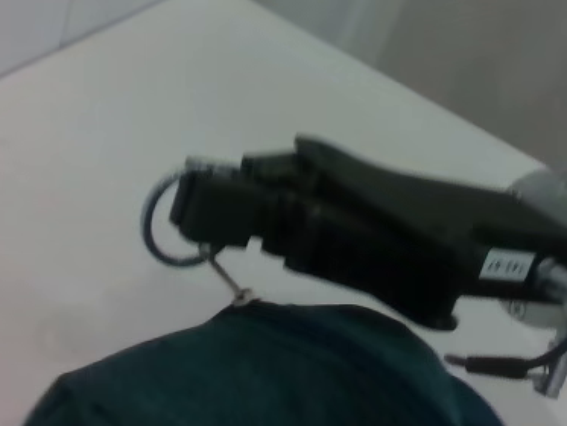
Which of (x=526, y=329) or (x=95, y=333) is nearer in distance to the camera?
(x=95, y=333)

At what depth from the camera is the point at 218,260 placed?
55.7 cm

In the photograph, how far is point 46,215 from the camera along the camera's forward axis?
1.754 feet

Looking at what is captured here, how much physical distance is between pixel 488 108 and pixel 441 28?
16.7 cm

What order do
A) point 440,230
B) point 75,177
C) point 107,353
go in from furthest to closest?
point 75,177 > point 107,353 > point 440,230

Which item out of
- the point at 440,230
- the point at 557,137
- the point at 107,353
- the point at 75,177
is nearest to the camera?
the point at 440,230

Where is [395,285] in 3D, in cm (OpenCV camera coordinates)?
(4.1, 2.6, 33.9)

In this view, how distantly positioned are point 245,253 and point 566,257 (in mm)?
257

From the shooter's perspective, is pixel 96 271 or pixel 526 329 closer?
pixel 96 271

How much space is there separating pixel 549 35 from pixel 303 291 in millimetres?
1084

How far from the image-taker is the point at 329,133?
0.702 metres

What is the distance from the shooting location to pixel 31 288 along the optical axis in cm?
49.3

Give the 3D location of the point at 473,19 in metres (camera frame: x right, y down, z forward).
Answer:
(0.317, -0.324, 1.524)

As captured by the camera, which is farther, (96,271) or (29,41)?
(29,41)

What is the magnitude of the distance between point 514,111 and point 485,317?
1045 mm

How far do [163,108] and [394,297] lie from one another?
0.349 meters

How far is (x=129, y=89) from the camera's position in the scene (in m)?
0.653

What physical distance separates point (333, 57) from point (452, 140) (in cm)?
12.6

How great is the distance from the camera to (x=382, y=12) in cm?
146.4

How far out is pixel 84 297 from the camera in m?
0.500

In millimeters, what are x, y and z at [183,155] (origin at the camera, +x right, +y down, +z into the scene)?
(-67, -38, 619)

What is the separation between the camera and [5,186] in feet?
1.775

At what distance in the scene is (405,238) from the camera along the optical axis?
1.091 ft
